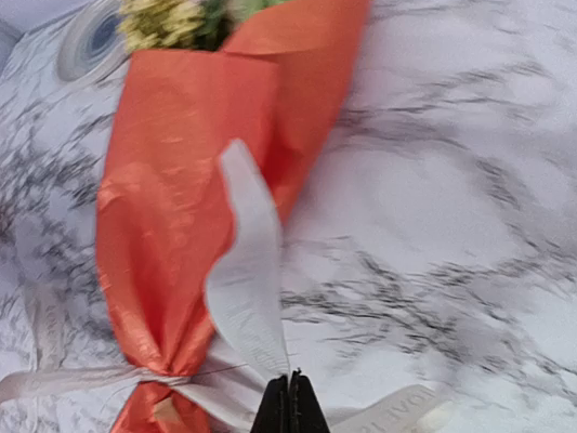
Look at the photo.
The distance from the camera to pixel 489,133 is 23.0 centimeters.
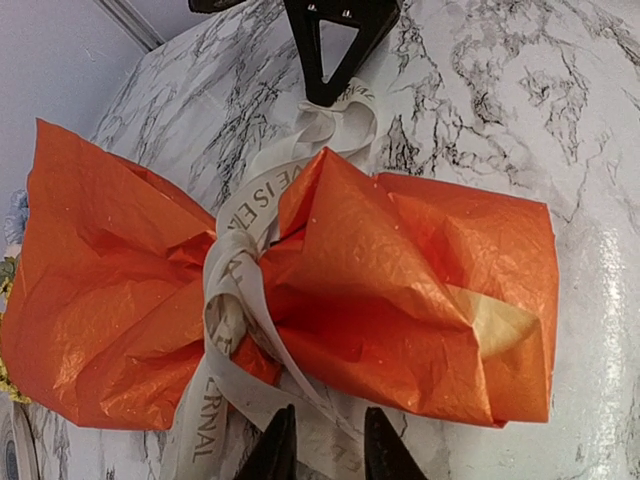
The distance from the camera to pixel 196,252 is 16.4 centimeters.
